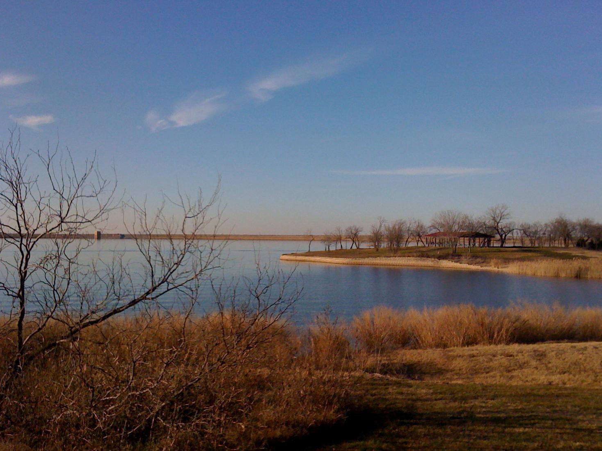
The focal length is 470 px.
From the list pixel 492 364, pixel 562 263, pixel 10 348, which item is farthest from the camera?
pixel 562 263

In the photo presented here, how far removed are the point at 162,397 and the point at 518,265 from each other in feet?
177

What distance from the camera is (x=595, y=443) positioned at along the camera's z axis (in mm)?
5772

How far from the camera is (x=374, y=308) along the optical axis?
56.7ft

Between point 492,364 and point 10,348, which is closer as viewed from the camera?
point 10,348

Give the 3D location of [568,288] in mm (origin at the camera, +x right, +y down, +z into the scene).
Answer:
(20579, 4849, 36002)

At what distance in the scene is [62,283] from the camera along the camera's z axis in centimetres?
678

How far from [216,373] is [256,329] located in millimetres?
816

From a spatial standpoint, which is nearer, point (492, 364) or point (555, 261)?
point (492, 364)

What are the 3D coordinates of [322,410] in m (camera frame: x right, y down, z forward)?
(0.29, 2.54, 6.44)

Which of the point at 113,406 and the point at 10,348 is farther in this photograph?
the point at 10,348

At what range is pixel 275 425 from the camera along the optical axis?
6089 millimetres

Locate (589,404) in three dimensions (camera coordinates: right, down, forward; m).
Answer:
(4.64, 2.88, 7.54)

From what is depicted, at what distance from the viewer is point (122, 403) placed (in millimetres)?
5307

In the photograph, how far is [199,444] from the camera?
17.9 feet

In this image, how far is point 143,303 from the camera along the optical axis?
21.5 feet

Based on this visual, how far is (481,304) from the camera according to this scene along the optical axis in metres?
27.1

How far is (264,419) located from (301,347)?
6.25 metres

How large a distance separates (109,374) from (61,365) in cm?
99

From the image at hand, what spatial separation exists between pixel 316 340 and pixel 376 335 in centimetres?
347

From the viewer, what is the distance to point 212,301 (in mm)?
16425

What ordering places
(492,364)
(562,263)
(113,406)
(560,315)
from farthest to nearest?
(562,263)
(560,315)
(492,364)
(113,406)

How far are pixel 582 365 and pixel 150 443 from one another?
9.90m
